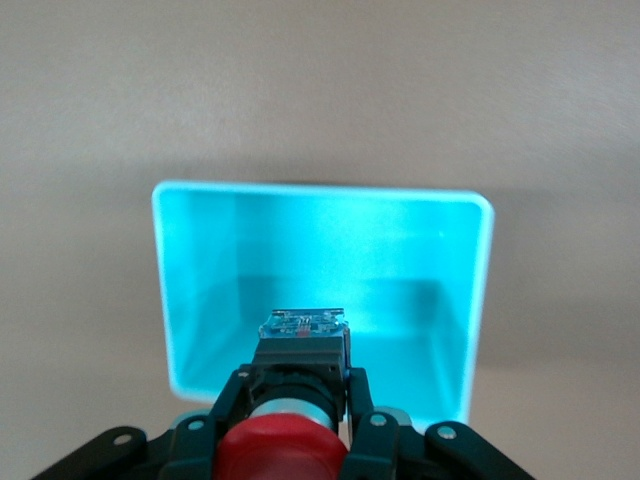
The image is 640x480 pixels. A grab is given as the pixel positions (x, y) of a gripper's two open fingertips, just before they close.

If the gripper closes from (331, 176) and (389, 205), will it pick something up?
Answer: No

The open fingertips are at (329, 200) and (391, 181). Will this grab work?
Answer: No

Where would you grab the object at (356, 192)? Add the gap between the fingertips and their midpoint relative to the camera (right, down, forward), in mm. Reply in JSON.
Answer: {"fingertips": [[359, 213], [361, 166]], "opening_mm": 26, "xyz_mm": [21, -30, 218]}

